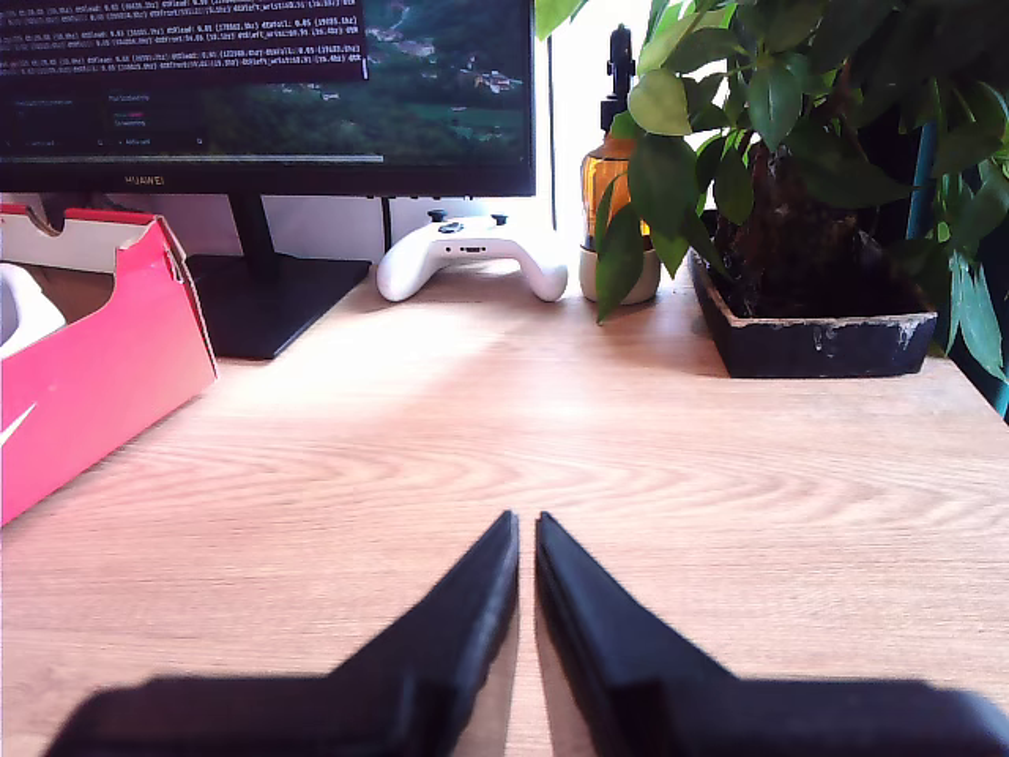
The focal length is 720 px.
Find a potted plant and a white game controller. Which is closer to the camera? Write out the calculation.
Potted plant: pixel (825, 87), depth ≈ 36.5 cm
White game controller: pixel (450, 240), depth ≈ 58.5 cm
Compare the depths: 36.5 < 58.5
Closer: potted plant
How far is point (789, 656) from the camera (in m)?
0.275
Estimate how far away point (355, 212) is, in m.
0.652
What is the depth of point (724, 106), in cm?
40.9
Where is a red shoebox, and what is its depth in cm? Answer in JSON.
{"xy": [131, 355], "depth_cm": 41.1}
